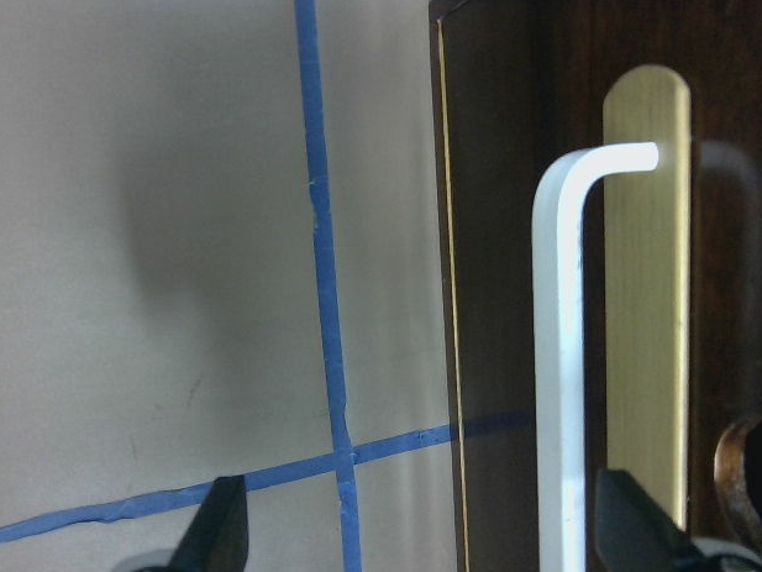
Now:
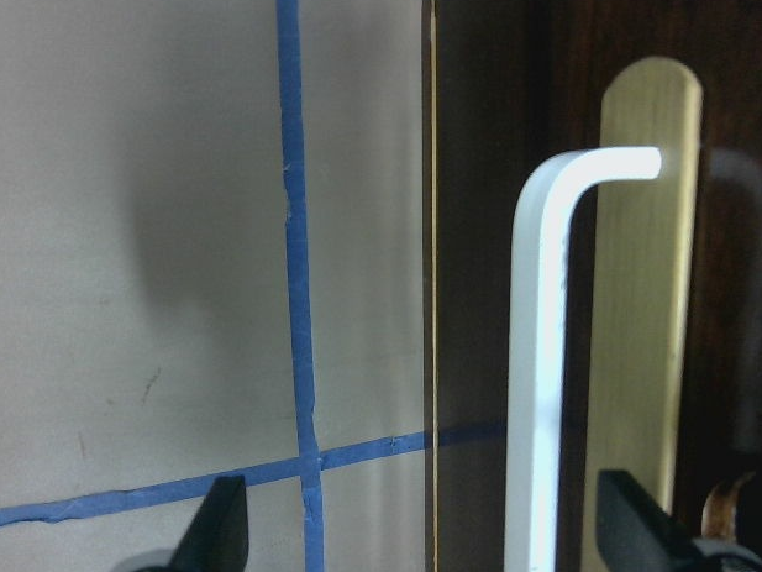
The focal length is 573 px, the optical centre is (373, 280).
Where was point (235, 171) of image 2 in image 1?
[265, 187]
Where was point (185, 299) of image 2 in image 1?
[224, 308]
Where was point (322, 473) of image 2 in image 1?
[356, 467]
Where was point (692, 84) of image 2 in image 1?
[681, 87]
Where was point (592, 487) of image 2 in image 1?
[615, 451]
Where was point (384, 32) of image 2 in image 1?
[396, 54]
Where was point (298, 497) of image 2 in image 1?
[334, 491]
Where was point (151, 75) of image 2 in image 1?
[186, 104]
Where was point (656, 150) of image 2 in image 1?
[653, 145]
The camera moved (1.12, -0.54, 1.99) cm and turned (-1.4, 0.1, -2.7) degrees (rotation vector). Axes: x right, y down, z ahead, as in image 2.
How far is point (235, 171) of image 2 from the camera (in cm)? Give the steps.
In image 1: (265, 187)
Lens distortion: small
Without the rotation = (265, 187) rotated by (1.4, -0.1, 2.7) degrees = (268, 168)
Shift in x = 268 - 235 = 33 px
Pixels from centre = 268 - 373 = -105 px
Depth = (focal length * move right - pixels from centre * move ahead) / shift = (573 * 1.12 - (-105) * 1.99) / 33 = (641.76 - (-208.95)) / 33 = 850.71 / 33 = 25.8 cm
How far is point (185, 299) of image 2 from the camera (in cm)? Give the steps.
In image 1: (224, 308)
Lens distortion: small
Without the rotation = (224, 308) rotated by (1.4, -0.1, 2.7) degrees = (222, 287)
Shift in x = 222 - 185 = 37 px
Pixels from centre = 222 - 373 = -151 px
Depth = (focal length * move right - pixels from centre * move ahead) / shift = (573 * 1.12 - (-151) * 1.99) / 37 = (641.76 - (-300.49)) / 37 = 942.25 / 37 = 25.5 cm
